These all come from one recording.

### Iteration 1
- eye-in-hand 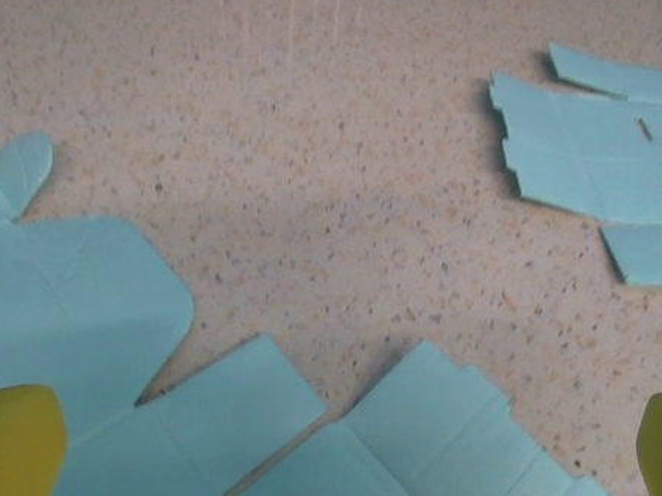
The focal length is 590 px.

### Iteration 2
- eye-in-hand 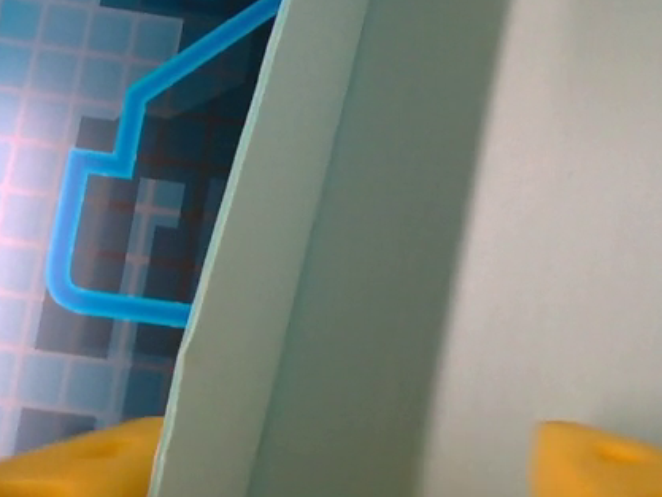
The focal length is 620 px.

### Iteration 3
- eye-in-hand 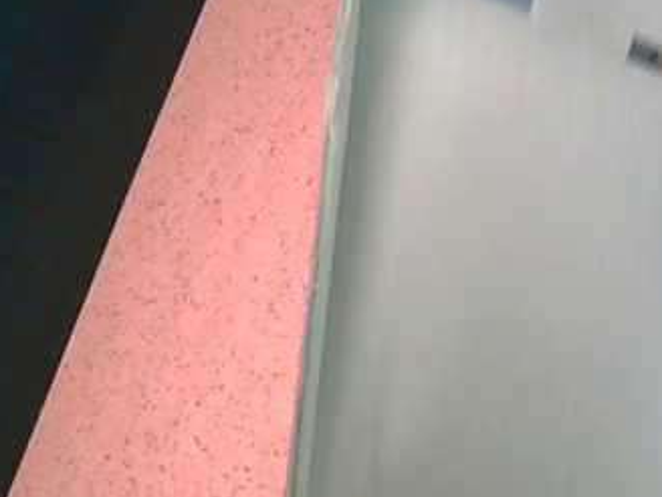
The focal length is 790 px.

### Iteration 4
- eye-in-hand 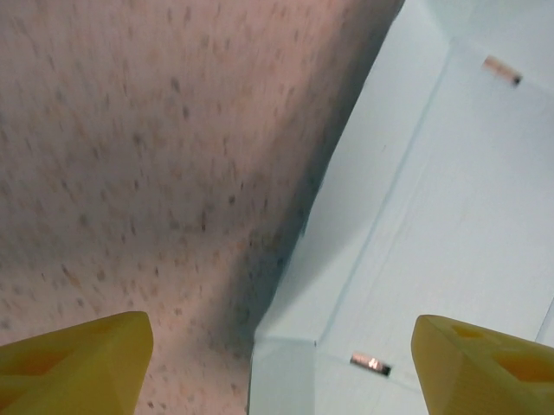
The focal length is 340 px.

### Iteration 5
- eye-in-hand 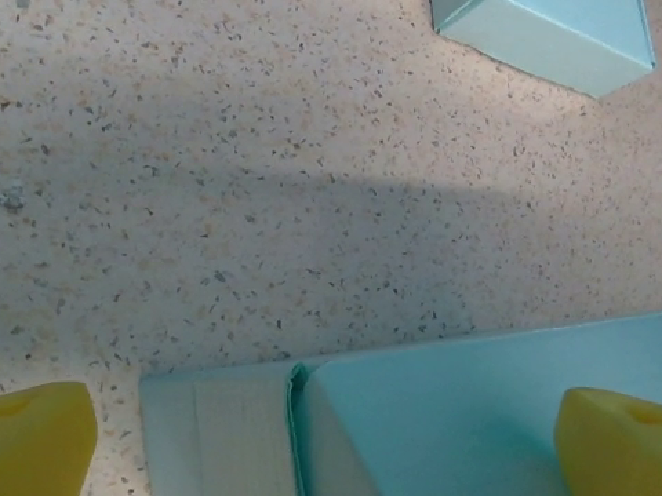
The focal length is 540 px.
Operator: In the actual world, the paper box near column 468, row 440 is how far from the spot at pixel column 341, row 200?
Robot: distance from the paper box near column 468, row 440 to the spot at pixel column 341, row 200 is roughly 153 millimetres
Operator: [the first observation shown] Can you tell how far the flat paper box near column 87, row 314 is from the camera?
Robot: The range from the camera to the flat paper box near column 87, row 314 is 208 millimetres.
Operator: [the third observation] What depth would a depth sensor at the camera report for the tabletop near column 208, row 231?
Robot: Looking through the camera, the tabletop near column 208, row 231 is about 396 millimetres away.
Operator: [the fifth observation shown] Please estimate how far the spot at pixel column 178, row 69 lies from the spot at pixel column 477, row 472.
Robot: As the crow flies, the spot at pixel column 178, row 69 to the spot at pixel column 477, row 472 is 178 millimetres.
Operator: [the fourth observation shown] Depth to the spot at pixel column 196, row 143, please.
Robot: Relative to the camera, the spot at pixel column 196, row 143 sits at a depth of 139 millimetres.
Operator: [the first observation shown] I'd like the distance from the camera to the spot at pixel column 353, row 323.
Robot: Measured from the camera, the spot at pixel column 353, row 323 is 218 millimetres away.
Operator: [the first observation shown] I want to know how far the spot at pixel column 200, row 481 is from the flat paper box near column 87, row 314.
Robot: The Euclidean distance from the spot at pixel column 200, row 481 to the flat paper box near column 87, row 314 measures 73 millimetres.
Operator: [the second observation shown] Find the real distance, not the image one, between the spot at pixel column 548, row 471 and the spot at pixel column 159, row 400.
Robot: From the spot at pixel column 548, row 471 to the spot at pixel column 159, row 400 it is 400 millimetres.
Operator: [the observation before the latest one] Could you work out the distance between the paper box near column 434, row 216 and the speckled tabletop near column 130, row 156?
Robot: The direct distance between the paper box near column 434, row 216 and the speckled tabletop near column 130, row 156 works out to 134 millimetres.
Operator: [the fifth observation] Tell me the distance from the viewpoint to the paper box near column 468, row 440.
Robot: From the lens, the paper box near column 468, row 440 is about 93 millimetres away.
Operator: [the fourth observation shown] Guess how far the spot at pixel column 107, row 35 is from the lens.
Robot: The camera sees the spot at pixel column 107, row 35 at a depth of 133 millimetres.
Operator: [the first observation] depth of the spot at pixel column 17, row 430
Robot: As far as I can tell, the spot at pixel column 17, row 430 is 85 millimetres from the camera.
